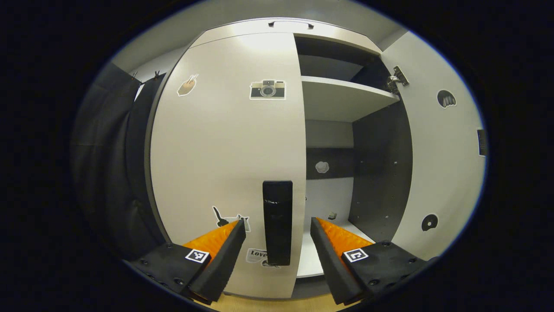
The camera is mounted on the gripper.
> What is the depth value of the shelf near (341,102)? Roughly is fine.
Approximately 29cm.
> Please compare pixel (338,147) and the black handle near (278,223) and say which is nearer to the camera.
That would be the black handle near (278,223).
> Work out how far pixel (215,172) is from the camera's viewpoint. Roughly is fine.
17cm or so.
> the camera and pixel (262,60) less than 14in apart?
Yes.
